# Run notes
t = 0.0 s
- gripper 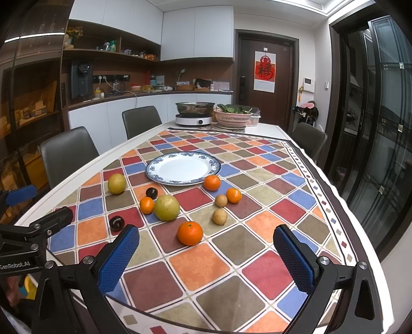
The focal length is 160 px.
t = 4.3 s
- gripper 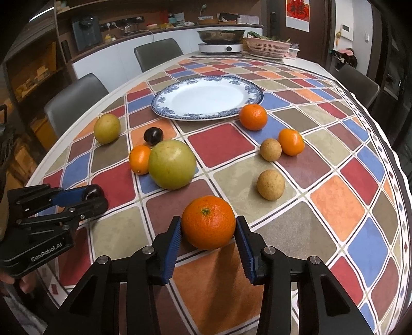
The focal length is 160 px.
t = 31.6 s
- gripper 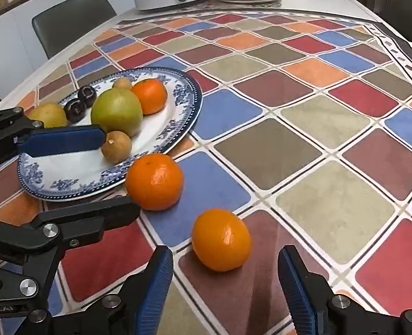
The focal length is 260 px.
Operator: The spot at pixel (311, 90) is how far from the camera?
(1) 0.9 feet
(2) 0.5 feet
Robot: 1
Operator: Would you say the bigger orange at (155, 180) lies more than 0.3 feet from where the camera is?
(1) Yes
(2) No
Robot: 1
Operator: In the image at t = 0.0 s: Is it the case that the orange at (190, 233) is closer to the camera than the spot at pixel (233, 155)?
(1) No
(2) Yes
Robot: 2
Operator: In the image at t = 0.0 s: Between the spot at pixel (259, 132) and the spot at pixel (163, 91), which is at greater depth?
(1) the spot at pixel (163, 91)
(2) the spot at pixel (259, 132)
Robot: 1
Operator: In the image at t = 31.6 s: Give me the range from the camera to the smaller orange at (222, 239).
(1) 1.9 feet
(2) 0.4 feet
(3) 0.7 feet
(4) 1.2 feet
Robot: 2
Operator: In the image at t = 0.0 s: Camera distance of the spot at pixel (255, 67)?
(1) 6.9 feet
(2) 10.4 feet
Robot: 1
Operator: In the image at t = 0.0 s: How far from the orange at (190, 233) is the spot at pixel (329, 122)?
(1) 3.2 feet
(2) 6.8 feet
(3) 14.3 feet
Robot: 2
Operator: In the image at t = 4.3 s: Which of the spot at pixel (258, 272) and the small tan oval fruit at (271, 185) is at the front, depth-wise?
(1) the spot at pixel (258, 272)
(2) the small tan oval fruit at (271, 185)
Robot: 1
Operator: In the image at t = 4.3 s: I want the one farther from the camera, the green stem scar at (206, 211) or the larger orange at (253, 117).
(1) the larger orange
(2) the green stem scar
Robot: 1
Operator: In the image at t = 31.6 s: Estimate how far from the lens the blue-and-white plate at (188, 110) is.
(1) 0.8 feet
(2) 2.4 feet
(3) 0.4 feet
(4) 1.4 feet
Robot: 1
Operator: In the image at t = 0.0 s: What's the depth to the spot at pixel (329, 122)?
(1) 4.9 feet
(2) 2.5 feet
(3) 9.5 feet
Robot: 1
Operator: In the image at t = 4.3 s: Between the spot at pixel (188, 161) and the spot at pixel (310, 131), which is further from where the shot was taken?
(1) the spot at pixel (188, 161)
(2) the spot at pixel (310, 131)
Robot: 2
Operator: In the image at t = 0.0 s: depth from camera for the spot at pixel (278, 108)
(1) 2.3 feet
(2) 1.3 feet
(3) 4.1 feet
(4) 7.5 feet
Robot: 4
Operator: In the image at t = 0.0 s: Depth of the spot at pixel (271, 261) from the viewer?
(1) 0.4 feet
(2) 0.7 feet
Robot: 2
